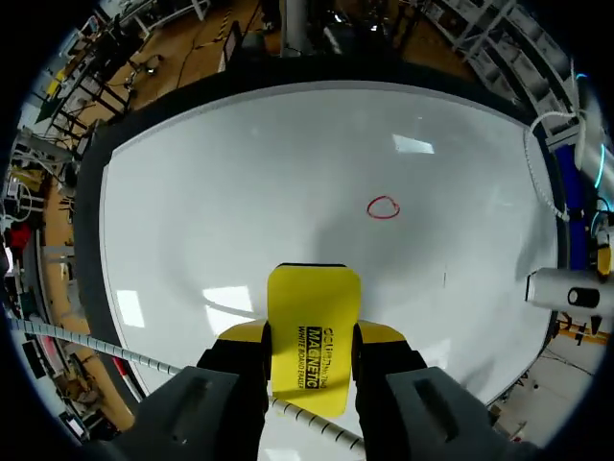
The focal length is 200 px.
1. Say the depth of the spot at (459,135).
Around 0.191 metres.
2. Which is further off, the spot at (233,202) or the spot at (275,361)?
The farther one is the spot at (233,202).
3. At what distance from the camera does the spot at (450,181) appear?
I'd say 0.188 metres.
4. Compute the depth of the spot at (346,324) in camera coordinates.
Depth: 0.092 metres.
